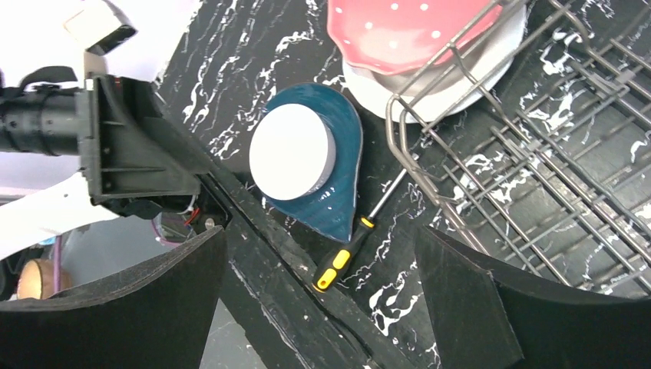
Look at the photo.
the pink plate near <389, 34> or the screwdriver closer to fingers
Answer: The screwdriver.
What's the forward offset of the white bowl near <292, 153> from the fingertips along the tool axis? Roughly is fine.
Answer: 193 millimeters.
What is the projected distance from the fingertips to the dark blue plate near <324, 209> along the approach direction? Roughly is fine.
Answer: 154 millimeters.
gripper to the white bowl near <292, 153>: go left or go right?
Answer: Left.
